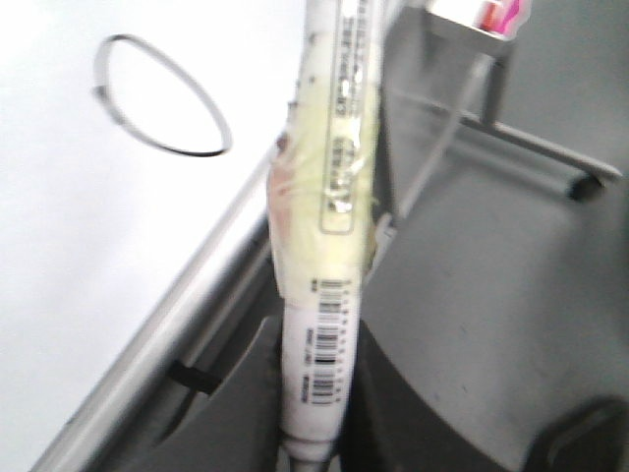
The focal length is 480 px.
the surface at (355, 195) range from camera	8.6 cm
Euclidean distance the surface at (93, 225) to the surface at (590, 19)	149.0 cm
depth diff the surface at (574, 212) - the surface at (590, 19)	-22.7 cm
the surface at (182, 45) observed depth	23.8 cm
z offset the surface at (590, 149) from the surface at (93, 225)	93.6 cm
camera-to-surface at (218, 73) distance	25.1 cm
